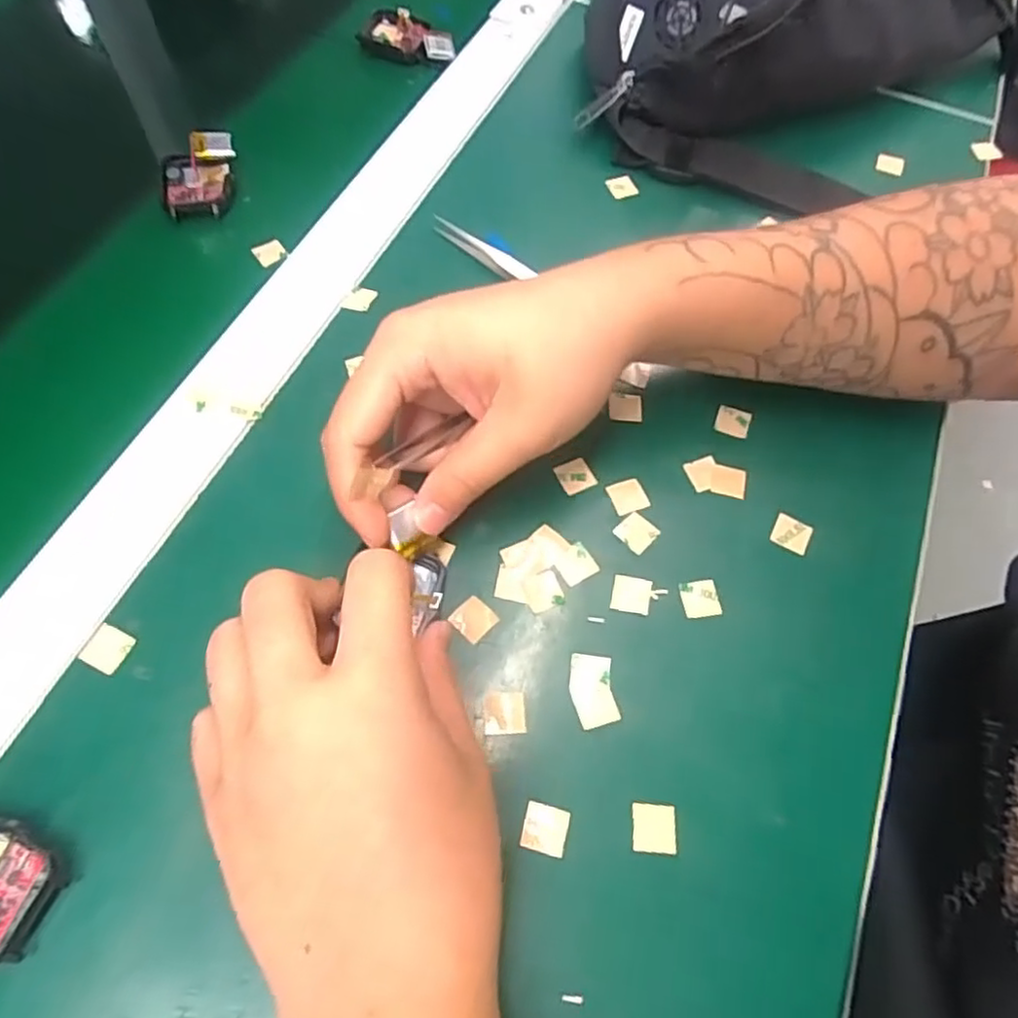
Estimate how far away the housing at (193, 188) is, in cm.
38.4
